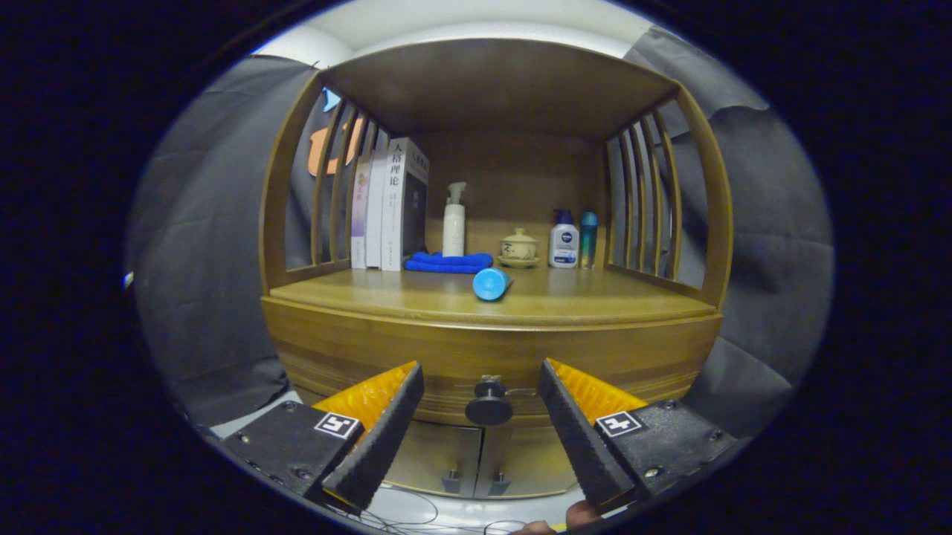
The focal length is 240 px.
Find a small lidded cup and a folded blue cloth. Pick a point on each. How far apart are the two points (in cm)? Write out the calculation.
Small lidded cup: at (519, 247), depth ~ 44.3 cm
Folded blue cloth: at (448, 261), depth ~ 38.7 cm
Offset in the image plane ~ 12.8 cm
Depth offset = 44.3 - 38.7 = 5.6 cm
Distance = sqrt(offset in the image plane**2 + depth offset**2) = sqrt(12.8**2 + 5.6**2) = 14.0 cm
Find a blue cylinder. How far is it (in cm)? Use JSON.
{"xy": [491, 284], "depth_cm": 22.3}
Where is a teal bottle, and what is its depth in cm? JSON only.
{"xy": [588, 238], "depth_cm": 49.1}
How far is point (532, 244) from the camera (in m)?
0.444
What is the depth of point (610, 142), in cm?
43.1
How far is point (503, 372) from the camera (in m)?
0.181
